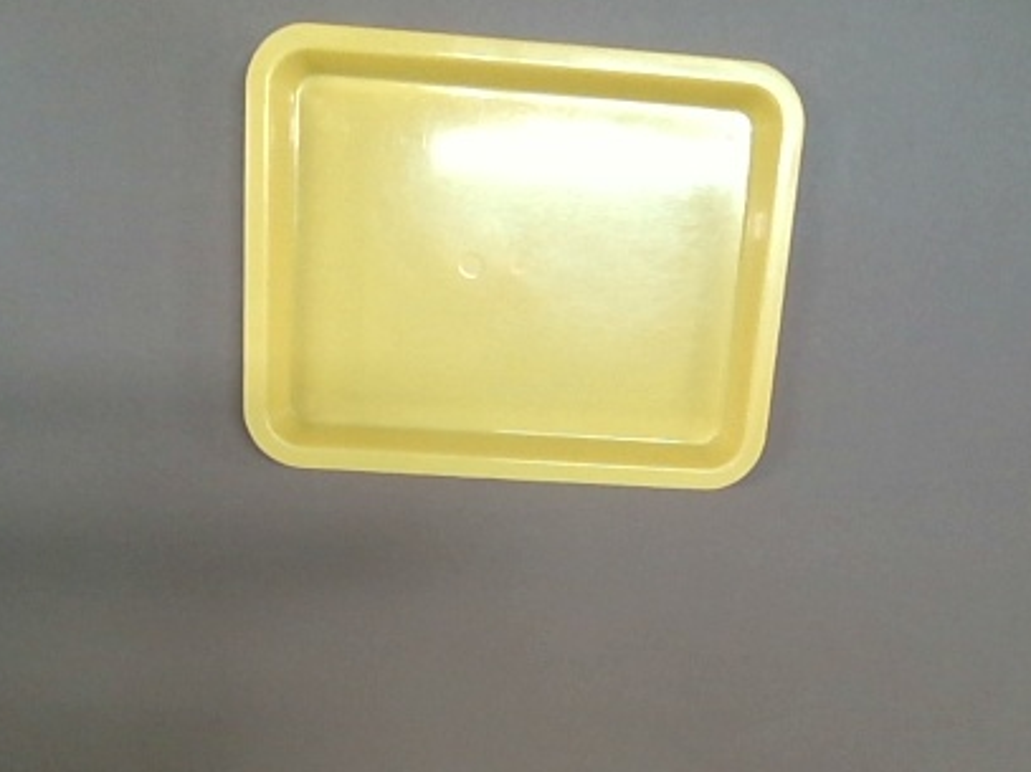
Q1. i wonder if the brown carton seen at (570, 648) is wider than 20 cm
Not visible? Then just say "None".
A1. None

Q2. Find the yellow tray. Give the pixel, then the depth in centimetres. Not visible? Then just say "None".
A2. (520, 256), 62.4 cm

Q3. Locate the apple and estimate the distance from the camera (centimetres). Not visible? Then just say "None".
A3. None

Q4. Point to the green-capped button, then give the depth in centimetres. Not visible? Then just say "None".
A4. None

